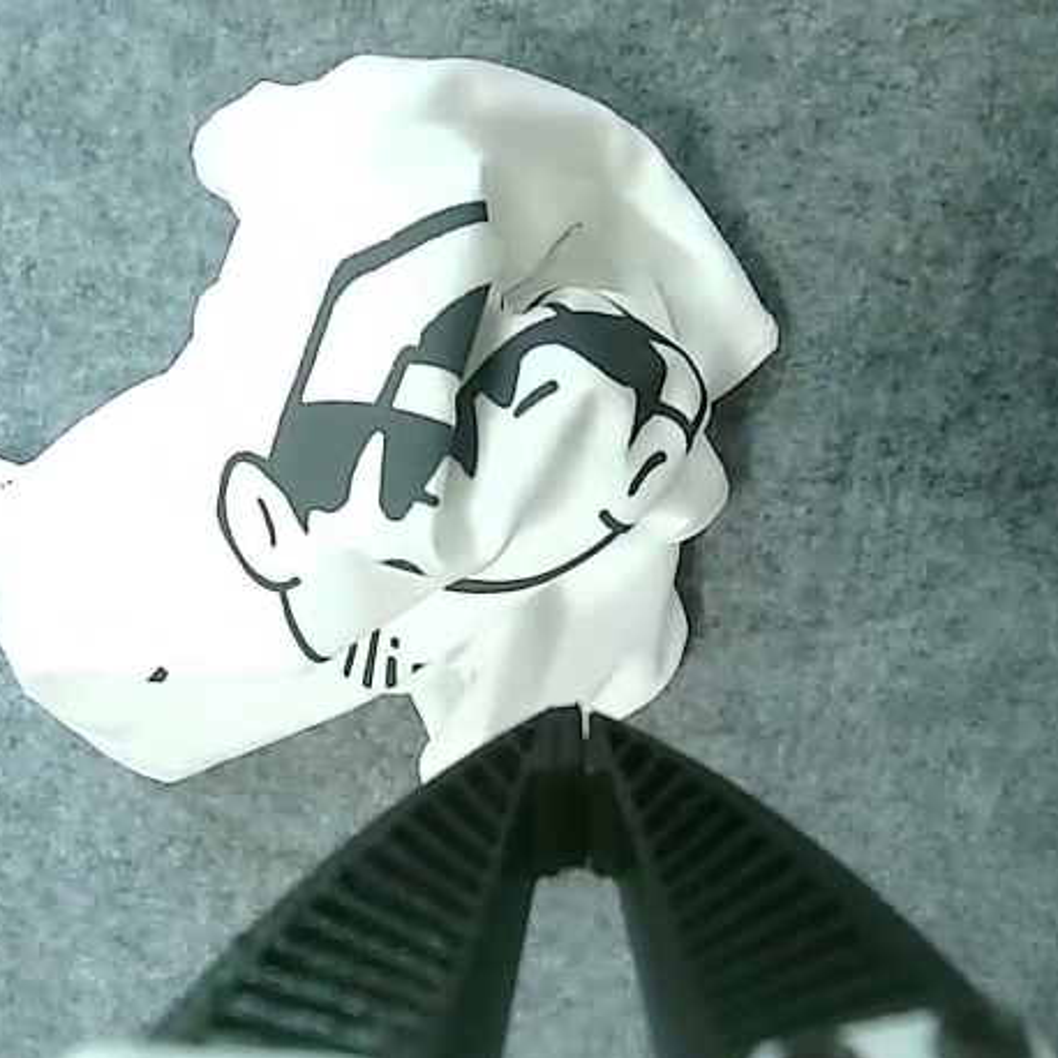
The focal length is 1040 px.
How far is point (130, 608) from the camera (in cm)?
22.5
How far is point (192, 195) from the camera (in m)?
0.273
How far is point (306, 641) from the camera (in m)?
0.209
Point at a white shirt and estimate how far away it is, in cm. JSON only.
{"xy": [373, 370], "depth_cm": 17.9}
